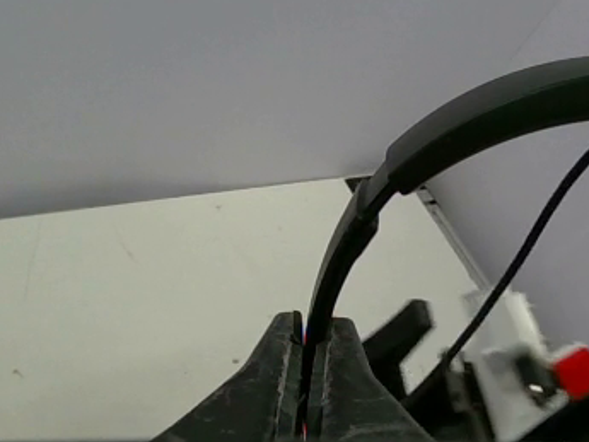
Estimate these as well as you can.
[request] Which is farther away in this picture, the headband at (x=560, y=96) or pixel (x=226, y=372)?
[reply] Pixel (x=226, y=372)
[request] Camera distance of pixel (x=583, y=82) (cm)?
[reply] About 10.3 cm
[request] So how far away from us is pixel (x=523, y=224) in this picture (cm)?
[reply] About 92.1 cm
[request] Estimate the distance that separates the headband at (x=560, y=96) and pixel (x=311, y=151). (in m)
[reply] About 0.765 m
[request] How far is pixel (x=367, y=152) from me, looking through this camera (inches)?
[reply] About 36.7 in
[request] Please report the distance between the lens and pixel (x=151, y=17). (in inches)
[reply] About 23.1 in
